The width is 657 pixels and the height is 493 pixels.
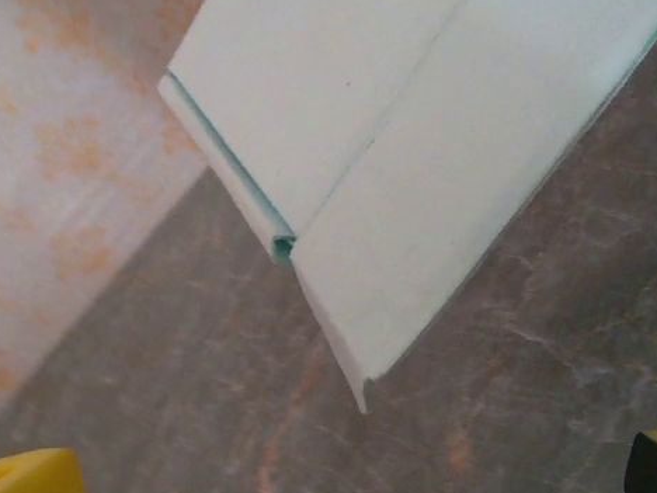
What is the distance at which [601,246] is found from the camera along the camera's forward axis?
24.8cm

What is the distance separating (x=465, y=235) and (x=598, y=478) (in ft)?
0.55

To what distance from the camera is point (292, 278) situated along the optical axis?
361 mm

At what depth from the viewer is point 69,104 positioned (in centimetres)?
42.0

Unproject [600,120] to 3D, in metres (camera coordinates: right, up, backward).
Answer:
(0.140, 0.065, -0.280)

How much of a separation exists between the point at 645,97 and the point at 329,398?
0.735ft

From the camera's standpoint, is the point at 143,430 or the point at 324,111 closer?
the point at 324,111

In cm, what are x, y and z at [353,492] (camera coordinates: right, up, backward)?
(1.2, -11.9, -26.4)

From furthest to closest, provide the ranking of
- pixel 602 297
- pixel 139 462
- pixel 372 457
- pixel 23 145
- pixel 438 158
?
pixel 23 145 → pixel 139 462 → pixel 372 457 → pixel 602 297 → pixel 438 158

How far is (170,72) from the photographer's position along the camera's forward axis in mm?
185

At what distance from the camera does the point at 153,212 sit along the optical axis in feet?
1.62

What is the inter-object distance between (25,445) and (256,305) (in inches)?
9.92

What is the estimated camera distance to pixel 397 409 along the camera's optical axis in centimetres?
27.1

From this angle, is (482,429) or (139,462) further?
(139,462)

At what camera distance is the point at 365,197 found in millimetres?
110

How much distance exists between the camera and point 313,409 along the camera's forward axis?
0.989 feet

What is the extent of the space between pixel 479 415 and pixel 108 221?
0.36 metres

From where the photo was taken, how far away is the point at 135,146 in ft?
1.50

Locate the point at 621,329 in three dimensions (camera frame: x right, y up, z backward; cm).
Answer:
(12.3, -3.5, -22.6)

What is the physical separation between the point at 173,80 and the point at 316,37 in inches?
2.55

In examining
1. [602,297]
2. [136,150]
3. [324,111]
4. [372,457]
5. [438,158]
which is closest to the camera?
[438,158]

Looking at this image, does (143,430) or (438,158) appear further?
(143,430)

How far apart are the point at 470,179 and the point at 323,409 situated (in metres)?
0.23
